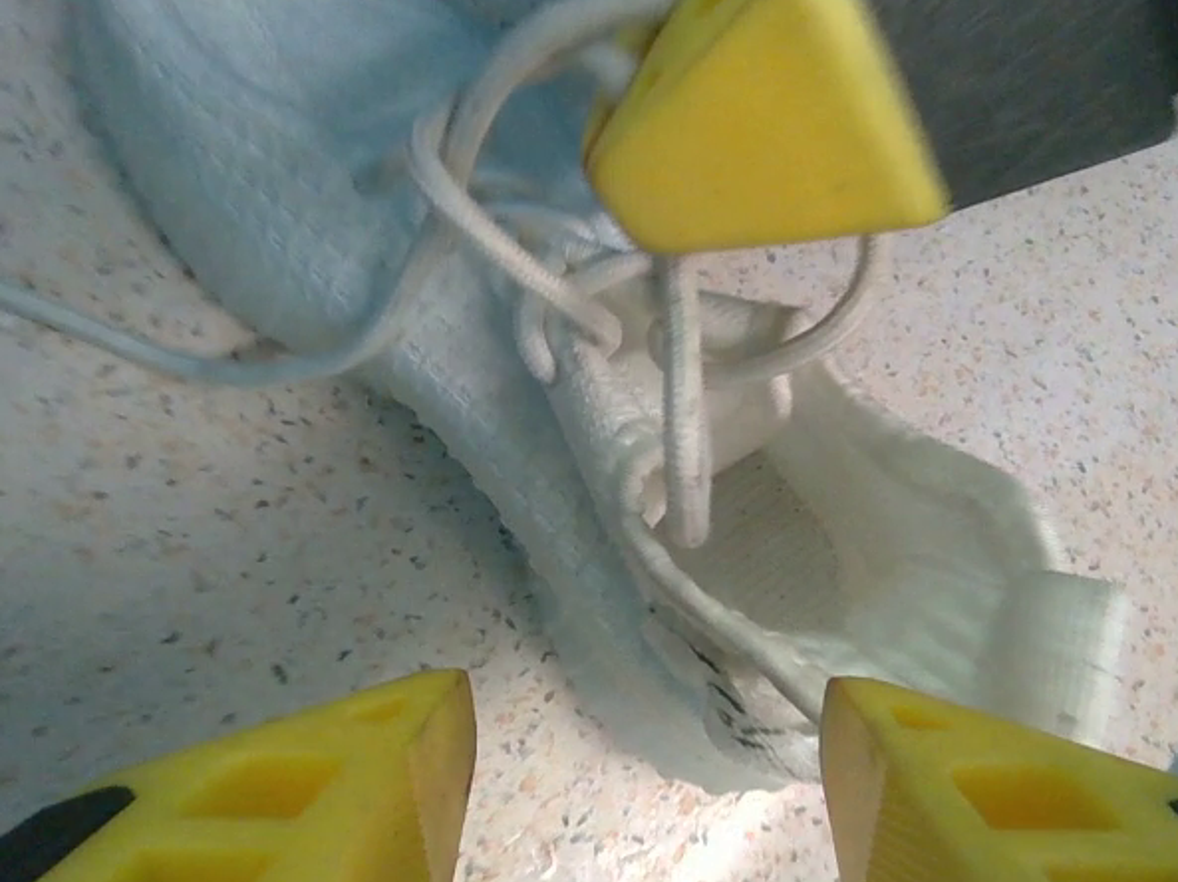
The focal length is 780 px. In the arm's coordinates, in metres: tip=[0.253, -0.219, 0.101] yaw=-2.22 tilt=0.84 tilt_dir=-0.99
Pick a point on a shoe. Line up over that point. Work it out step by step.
Shoe: at (739, 535)
Spot straight below the gripper: (510, 699)
Gap right in the image: about 0.050 m
Gap up in the image: about 0.038 m
Image right, in the arm's axes = (cos(yaw), sin(yaw)) = (cos(-2.22), sin(-2.22)) = (-0.605, -0.797)
Image up, in the arm's axes = (-sin(yaw), cos(yaw)) = (0.797, -0.605)
Move = gap right * image right + gap up * image up = 0.050 * (-0.605, -0.797) + 0.038 * (0.797, -0.605) = (0.000, -0.063) m
Goal = tip + move = (0.253, -0.219) + (0.000, -0.063) = (0.253, -0.282) m
Length of the move = sqrt(0.000^2 + (-0.063)^2) = 0.063 m
Already lined up (within 0.02 m)? 0.063 >= 0.02, so no
